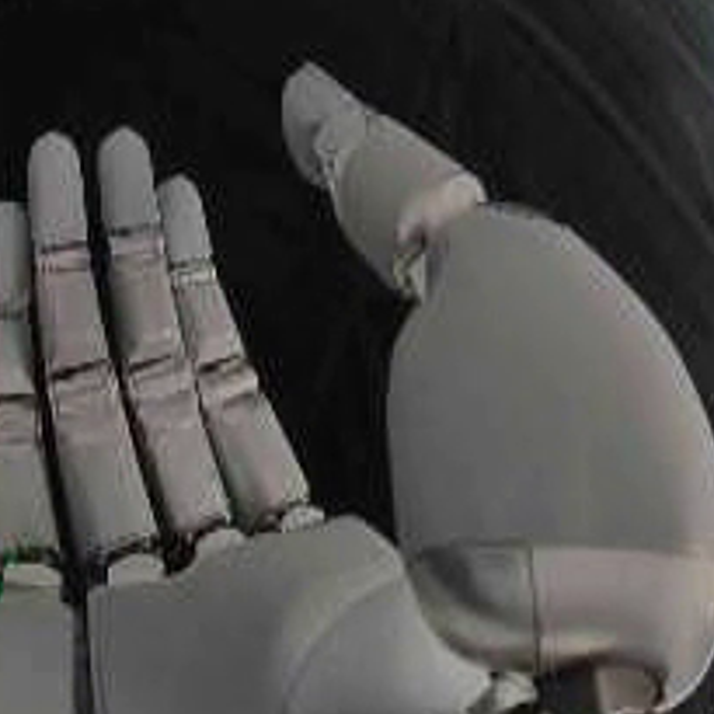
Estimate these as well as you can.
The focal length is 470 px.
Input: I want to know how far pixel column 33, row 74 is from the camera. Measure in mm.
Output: 210
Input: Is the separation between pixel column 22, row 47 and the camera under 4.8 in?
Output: No.
